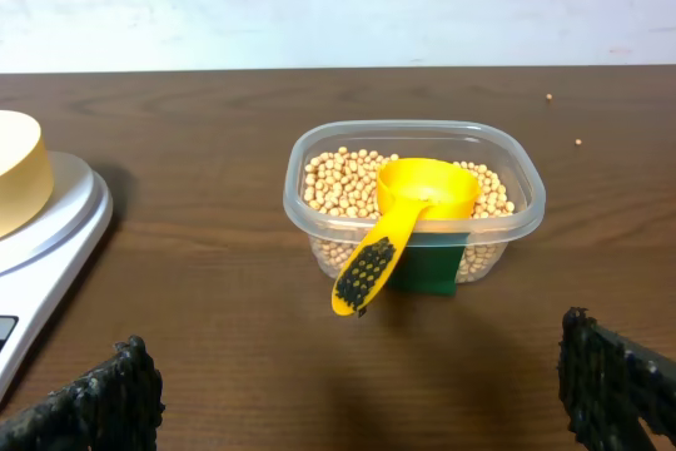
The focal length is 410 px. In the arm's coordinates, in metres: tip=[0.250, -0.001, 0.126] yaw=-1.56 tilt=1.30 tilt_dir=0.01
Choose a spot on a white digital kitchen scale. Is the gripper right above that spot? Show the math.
White digital kitchen scale: pixel (10, 277)
Where the gripper would land: below the picture
Gap right in the picture ≈ -0.219 m
Gap up in the picture ≈ 0.125 m
Picture right, in the arm's axes = (cos(yaw), sin(yaw)) = (cos(-1.56), sin(-1.56)) = (0.011, -1.000)
Picture up, in the arm's axes = (-sin(yaw), cos(yaw)) = (1.000, 0.011)
Move = gap right × picture right + gap up × picture up = -0.219 × (0.011, -1.000) + 0.125 × (1.000, 0.011) = (0.123, 0.220) m
New position = tip + move = (0.250, -0.001) + (0.123, 0.220) = (0.373, 0.219) m
Distance to move = √(0.123² + 0.220²) = 0.252 m
Lined up (within 0.02 m)? 0.252 ≥ 0.02, so no
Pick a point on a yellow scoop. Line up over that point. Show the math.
Yellow scoop: pixel (427, 189)
Where the gripper would land: below the picture
Gap right in the picture ≈ 0.055 m
Gap up in the picture ≈ 0.174 m
Picture right, in the arm's axes = (cos(yaw), sin(yaw)) = (cos(-1.56), sin(-1.56)) = (0.011, -1.000)
Picture up, in the arm's axes = (-sin(yaw), cos(yaw)) = (1.000, 0.011)
Move = gap right × picture right + gap up × picture up = 0.055 × (0.011, -1.000) + 0.174 × (1.000, 0.011) = (0.175, -0.053) m
New position = tip + move = (0.250, -0.001) + (0.175, -0.053) = (0.425, -0.054) m
Distance to move = √(0.175² + (-0.053)²) = 0.183 m
Lined up before moving (within 0.02 m)? 0.183 ≥ 0.02, so no
